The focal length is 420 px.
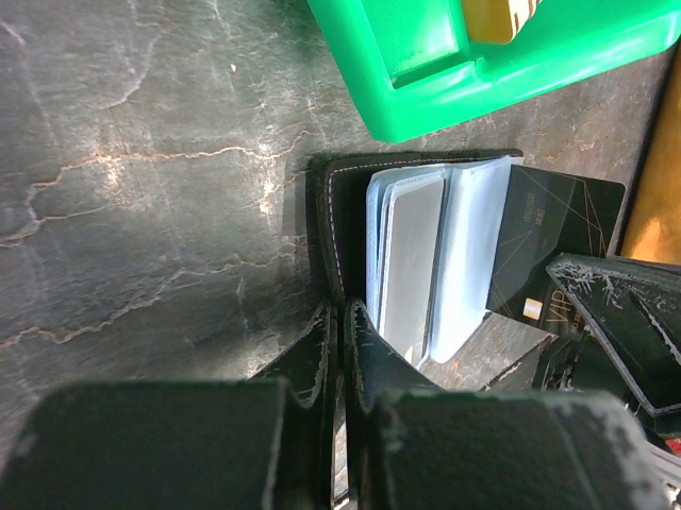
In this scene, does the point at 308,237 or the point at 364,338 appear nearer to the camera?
the point at 364,338

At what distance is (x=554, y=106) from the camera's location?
0.26 meters

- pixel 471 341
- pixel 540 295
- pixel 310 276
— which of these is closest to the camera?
pixel 310 276

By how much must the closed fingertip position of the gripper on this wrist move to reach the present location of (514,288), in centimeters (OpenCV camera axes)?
(9.3, -0.2, 7.7)

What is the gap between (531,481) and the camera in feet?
0.10

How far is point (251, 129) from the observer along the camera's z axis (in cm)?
11.1

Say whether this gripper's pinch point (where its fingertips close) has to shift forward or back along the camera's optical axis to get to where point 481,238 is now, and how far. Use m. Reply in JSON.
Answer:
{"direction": "forward", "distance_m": 0.056}

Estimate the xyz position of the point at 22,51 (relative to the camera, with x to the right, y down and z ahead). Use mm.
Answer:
(-58, -36, 74)

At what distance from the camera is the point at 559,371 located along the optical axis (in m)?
0.44

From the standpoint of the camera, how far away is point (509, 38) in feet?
0.28

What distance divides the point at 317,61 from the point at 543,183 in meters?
0.14

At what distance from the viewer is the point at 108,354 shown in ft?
0.33

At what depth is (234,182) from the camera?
112 millimetres

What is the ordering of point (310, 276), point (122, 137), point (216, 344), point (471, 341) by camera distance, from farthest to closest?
point (471, 341) > point (310, 276) > point (216, 344) > point (122, 137)

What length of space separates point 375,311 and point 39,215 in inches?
3.84

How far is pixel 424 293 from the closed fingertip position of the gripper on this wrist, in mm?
48

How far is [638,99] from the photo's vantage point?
1.336 ft

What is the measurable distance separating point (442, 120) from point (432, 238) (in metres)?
0.08

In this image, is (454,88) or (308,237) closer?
(454,88)

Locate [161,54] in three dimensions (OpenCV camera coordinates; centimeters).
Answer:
(-4.0, -4.4, 9.0)

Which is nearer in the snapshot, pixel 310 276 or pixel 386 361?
pixel 386 361

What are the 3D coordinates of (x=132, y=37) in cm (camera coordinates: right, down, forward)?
(-4.4, -4.5, 8.5)

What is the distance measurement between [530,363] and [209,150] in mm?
366

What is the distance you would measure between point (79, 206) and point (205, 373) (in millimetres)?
59

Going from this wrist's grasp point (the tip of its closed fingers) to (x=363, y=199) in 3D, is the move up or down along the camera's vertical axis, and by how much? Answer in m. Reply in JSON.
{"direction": "up", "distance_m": 0.039}

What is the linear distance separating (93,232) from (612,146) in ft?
1.42

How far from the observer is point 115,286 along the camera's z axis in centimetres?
9.7
